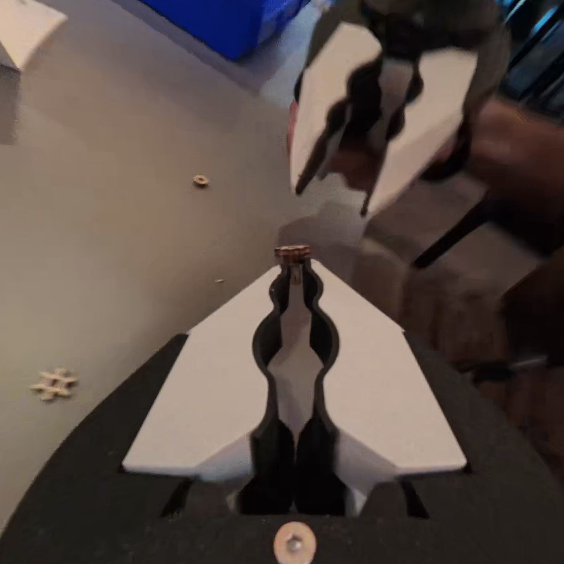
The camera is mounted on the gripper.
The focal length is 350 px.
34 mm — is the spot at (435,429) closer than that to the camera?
nope
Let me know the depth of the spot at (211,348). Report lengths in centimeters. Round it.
9 cm
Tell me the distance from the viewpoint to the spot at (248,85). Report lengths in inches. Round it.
15 in
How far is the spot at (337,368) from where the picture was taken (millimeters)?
83 mm
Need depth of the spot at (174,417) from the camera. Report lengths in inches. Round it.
3 in
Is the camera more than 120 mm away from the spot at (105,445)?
nope
